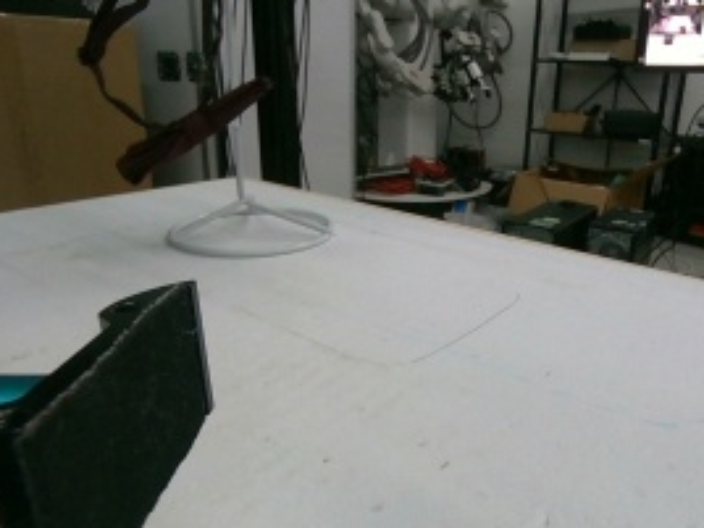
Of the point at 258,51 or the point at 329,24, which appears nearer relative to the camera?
the point at 258,51

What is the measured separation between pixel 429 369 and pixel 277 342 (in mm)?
84

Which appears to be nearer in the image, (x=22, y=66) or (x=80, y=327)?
(x=80, y=327)

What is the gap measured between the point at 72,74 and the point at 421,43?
1.795 meters

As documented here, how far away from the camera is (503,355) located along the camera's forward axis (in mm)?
286

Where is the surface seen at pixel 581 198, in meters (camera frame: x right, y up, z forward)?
(1.021, 0.292, 2.440)

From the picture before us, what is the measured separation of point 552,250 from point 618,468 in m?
0.268

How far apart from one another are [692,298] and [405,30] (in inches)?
116.36

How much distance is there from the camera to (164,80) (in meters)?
2.309

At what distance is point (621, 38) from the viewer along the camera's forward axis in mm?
2740

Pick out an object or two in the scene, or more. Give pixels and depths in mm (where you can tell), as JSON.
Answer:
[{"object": "maroon strap", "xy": [187, 127], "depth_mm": 472}, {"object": "wire stand", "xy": [248, 229]}]

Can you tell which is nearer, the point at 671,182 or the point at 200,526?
the point at 200,526

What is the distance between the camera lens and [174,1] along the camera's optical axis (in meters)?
2.143

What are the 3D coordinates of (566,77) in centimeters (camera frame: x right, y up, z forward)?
(124.6, 108.4, 321.9)

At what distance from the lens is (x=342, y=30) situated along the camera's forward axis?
2.429m

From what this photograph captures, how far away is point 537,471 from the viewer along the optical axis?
0.662 feet

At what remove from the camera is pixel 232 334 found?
0.318 m

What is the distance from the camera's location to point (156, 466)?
75 mm
